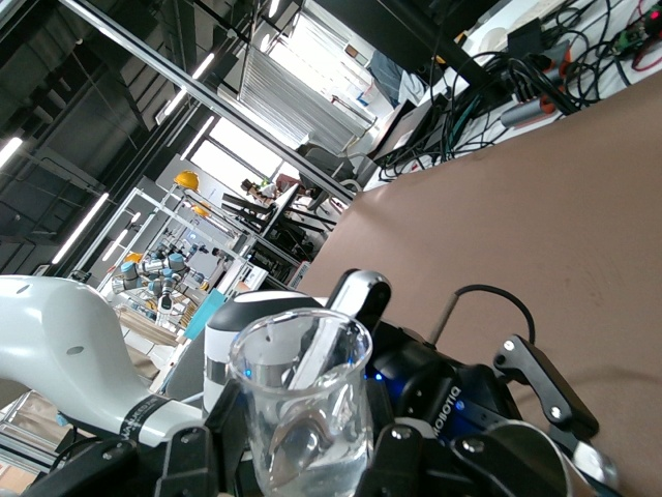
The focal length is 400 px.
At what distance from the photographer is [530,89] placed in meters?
0.640

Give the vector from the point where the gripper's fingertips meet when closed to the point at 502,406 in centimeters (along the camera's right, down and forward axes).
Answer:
(11.3, 3.5, 7.7)

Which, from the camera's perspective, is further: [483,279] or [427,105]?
[427,105]

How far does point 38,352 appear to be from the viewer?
0.328 m

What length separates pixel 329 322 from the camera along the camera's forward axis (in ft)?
0.542

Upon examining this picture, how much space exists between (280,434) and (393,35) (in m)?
1.020

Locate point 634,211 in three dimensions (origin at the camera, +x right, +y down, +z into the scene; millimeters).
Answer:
(286, -36, 377)

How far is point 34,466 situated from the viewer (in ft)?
3.641

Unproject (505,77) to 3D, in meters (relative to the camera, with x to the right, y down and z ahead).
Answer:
(0.335, -0.337, 0.775)

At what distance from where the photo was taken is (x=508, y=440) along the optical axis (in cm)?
16.4

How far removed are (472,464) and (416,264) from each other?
61.4 centimetres

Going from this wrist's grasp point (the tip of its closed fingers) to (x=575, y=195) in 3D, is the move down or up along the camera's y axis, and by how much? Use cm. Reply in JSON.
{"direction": "up", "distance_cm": 12.3}

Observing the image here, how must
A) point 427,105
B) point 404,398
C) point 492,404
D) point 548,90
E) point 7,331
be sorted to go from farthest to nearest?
1. point 427,105
2. point 548,90
3. point 7,331
4. point 404,398
5. point 492,404

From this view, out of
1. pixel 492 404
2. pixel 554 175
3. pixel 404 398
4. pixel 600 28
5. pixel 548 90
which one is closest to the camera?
pixel 492 404

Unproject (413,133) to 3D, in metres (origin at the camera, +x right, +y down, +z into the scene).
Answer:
(0.214, -0.315, 1.078)

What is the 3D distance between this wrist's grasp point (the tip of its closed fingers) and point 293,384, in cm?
0.7

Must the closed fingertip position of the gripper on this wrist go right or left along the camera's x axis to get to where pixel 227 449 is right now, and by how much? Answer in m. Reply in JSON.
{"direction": "left", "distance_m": 0.022}

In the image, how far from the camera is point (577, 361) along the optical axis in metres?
0.338

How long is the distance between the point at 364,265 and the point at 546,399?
70.3cm

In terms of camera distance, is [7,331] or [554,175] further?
[554,175]

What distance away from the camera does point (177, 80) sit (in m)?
1.248

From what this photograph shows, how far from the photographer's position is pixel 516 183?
0.577 meters

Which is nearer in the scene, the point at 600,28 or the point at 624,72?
the point at 624,72

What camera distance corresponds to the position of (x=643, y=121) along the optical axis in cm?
43.1

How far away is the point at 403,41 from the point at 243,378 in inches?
39.75

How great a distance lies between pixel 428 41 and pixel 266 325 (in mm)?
821

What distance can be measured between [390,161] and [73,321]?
96.8 cm
